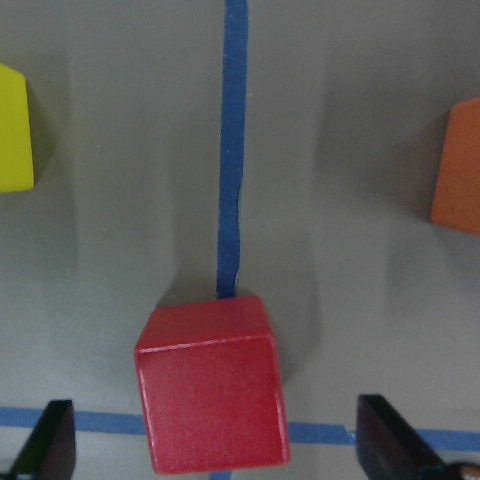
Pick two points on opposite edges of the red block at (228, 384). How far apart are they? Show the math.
True span ~ 4.8 cm
Edge pixels: (141, 396), (279, 378)
Span in the image = sqrt((279 - 141)**2 + (396 - 378)**2) = 139 px
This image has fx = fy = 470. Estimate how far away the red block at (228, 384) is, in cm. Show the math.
Distance from the camera = focal length * true span / span in the image = 470 * 4.8 / 139 = 16.2 cm
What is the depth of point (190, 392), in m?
0.161
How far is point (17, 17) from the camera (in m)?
0.195
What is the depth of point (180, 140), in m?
0.197
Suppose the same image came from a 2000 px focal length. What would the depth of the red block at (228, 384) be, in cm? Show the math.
Distance from the camera = focal length * true span / span in the image = 2000 * 4.8 / 139 = 69.1 cm
